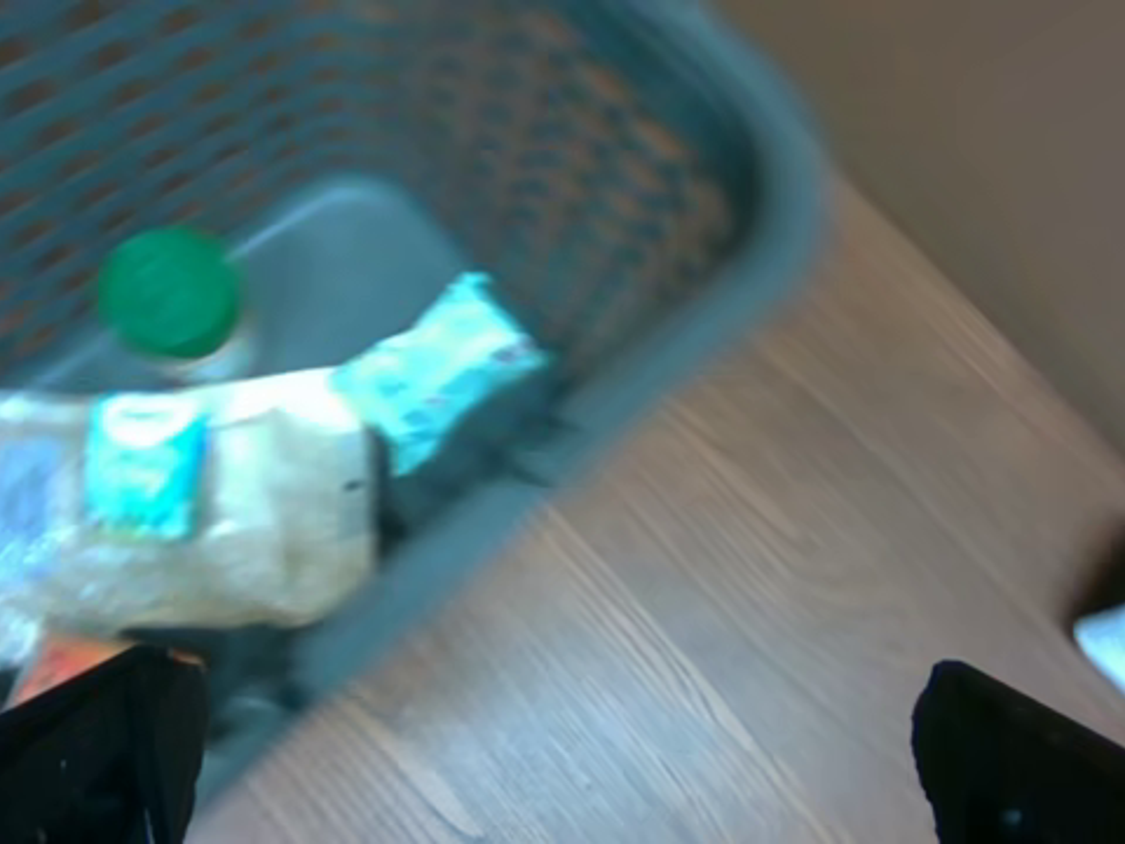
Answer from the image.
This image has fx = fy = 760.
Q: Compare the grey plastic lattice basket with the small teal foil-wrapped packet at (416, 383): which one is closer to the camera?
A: the grey plastic lattice basket
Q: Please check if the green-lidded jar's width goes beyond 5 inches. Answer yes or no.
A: no
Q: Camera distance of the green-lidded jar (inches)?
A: roughly 15.2 inches
